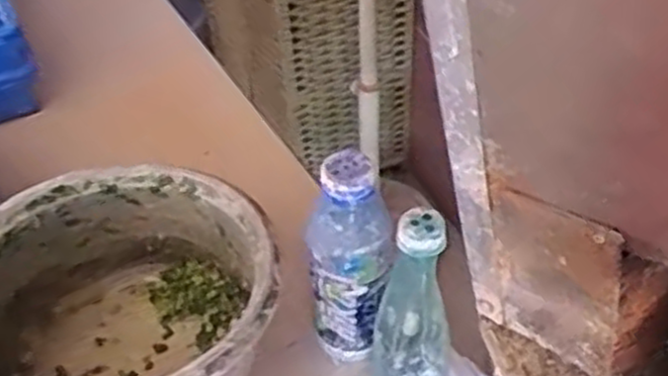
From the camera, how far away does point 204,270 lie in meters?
0.758

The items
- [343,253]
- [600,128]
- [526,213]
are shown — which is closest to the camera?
[600,128]

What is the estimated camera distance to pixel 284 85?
1639 mm

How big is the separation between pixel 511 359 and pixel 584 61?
307 millimetres

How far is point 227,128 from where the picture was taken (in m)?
1.165

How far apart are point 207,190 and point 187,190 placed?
21 millimetres

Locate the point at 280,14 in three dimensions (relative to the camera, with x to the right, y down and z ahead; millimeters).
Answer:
(-100, -331, 1495)

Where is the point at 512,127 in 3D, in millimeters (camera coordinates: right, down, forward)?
(101, -34, 428)

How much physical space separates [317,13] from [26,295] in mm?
905

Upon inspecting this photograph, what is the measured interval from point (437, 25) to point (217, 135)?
80.0 centimetres

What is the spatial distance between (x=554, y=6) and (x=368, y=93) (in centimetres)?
103.7

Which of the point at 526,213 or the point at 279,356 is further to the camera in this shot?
the point at 279,356

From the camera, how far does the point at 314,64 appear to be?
1571 mm

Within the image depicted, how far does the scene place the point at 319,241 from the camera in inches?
23.78

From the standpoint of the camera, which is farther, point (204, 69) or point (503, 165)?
point (204, 69)

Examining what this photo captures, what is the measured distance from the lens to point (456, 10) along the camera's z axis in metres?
0.381

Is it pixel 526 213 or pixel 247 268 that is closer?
pixel 526 213

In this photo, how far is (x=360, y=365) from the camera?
0.695m

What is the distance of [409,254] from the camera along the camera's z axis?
20.24 inches

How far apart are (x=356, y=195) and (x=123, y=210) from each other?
0.889 ft

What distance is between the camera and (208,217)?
0.709m

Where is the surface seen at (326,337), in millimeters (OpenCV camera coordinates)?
(-6, 132, 688)

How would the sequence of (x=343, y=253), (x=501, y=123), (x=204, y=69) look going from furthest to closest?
(x=204, y=69) → (x=343, y=253) → (x=501, y=123)
